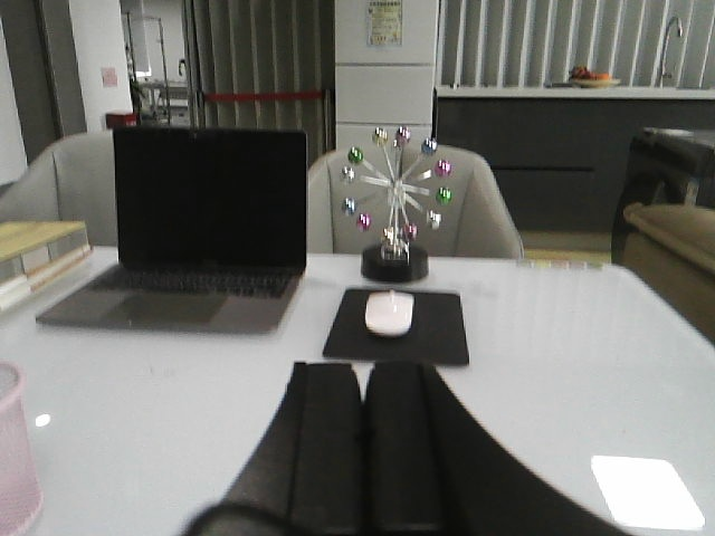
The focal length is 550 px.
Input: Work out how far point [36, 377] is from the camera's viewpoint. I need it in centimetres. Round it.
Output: 57
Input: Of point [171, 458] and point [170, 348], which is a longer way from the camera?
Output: point [170, 348]
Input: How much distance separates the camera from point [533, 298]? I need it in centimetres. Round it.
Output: 76
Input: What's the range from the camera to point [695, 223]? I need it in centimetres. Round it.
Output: 139
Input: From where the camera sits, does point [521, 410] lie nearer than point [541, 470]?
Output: No
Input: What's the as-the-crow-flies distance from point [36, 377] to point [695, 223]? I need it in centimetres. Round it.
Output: 145
